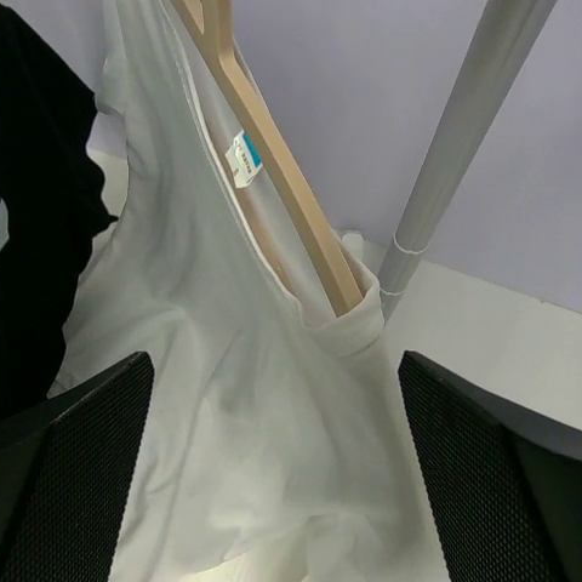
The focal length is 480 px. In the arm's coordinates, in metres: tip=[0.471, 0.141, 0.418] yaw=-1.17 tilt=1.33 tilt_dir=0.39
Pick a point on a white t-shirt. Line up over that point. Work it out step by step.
White t-shirt: pixel (274, 460)
Where the gripper would land: (268, 479)
Gap right in the picture ~ 0.007 m
Gap up in the picture ~ 0.020 m
Picture right, in the arm's axes = (cos(yaw), sin(yaw)) = (cos(-1.17), sin(-1.17)) = (0.390, -0.921)
Picture up, in the arm's axes = (-sin(yaw), cos(yaw)) = (0.921, 0.390)
Move = gap right * picture right + gap up * picture up = 0.007 * (0.390, -0.921) + 0.020 * (0.921, 0.390) = (0.021, 0.001) m
New position = tip + move = (0.471, 0.141) + (0.021, 0.001) = (0.492, 0.142) m
Length of the move = sqrt(0.021**2 + 0.001**2) = 0.021 m
Lined up before the move (within 0.02 m)? 0.021 >= 0.02, so no
